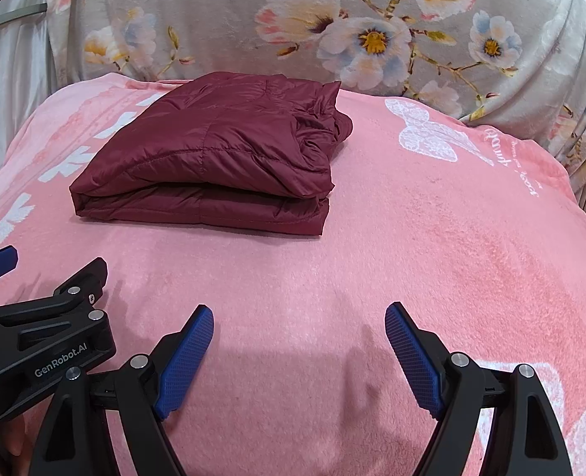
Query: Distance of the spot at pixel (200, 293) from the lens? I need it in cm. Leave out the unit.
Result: 15.9
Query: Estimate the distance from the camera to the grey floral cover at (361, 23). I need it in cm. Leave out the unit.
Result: 39.4
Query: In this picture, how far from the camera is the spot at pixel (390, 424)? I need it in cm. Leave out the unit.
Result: 10.5
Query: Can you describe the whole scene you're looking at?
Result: A folded, shiny maroon padded item lies on a soft pink blanket with white designs. Behind it hangs or drapes a grey fabric printed with large flowers. Black gripper parts with blue pads reach in from the bottom of the view.
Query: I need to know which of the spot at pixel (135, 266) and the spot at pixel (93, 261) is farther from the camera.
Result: spot at pixel (135, 266)
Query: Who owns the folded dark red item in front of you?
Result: I can't tell who owns it from the photo.
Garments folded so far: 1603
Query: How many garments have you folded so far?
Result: I have folded 1603 garments so far.
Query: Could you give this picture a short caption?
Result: Folded maroon bundle on a pink blanket
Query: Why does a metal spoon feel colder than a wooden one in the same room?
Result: Metal conducts heat away from your hand faster than wood does, so it feels colder at the same temperature.
